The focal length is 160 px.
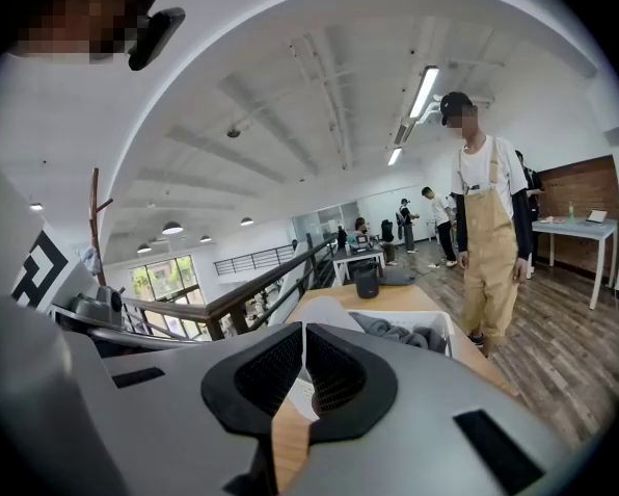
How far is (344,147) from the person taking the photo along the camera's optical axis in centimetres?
374.3

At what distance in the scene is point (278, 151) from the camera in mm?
3600

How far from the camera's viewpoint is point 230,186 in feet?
15.263

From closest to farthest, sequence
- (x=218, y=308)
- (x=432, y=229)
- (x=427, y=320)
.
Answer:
(x=427, y=320)
(x=218, y=308)
(x=432, y=229)

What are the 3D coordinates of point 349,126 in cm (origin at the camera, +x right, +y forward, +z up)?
(92.2, 297.1, 274.7)

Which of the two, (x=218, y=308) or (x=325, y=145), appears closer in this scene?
(x=218, y=308)

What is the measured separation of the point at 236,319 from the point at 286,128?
349.1cm

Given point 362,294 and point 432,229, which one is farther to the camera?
point 432,229

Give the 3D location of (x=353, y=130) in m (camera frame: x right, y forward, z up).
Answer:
(1.068, 3.151, 2.791)

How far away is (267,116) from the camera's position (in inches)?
89.62

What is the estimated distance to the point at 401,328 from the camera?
30.3 centimetres

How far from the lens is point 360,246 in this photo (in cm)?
245.9

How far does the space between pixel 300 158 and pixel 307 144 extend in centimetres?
53.8

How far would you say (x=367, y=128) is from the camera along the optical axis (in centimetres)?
308.4

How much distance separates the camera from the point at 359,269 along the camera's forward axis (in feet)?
2.827

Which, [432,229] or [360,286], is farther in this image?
[432,229]

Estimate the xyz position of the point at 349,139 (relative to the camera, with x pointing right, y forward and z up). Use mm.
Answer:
(1065, 3576, 2832)

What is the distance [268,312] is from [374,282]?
0.653 meters

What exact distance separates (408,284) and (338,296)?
0.446m

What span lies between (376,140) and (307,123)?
7.270 ft

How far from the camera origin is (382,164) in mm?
4993

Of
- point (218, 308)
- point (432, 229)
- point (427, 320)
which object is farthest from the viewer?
point (432, 229)

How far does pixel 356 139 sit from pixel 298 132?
1.674 meters
